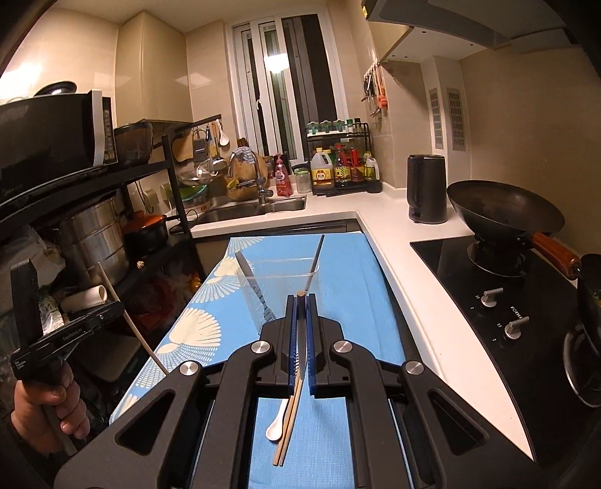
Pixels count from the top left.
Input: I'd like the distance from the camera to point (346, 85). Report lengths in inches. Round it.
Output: 49 in.
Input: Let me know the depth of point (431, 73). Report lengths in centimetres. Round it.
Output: That's 69 cm.
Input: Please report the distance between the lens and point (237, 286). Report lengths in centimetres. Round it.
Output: Around 64 cm.
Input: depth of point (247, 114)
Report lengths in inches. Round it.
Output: It's 57 in away.
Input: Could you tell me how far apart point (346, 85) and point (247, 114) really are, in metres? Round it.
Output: About 0.72 m, straight-line.
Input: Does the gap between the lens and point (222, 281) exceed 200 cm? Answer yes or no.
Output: No.
